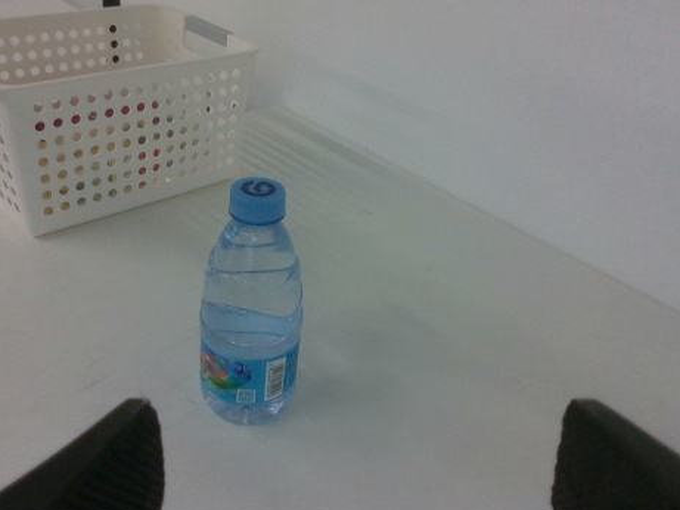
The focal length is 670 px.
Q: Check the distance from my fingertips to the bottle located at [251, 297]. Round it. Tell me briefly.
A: approx 27 cm
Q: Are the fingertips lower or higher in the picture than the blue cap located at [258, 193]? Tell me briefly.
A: In the picture, the fingertips appear lower than the blue cap located at [258, 193].
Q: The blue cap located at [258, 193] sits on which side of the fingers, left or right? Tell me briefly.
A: From what I can see, left.
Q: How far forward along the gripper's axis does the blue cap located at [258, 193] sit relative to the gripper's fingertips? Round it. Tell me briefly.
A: Something like 26 cm.
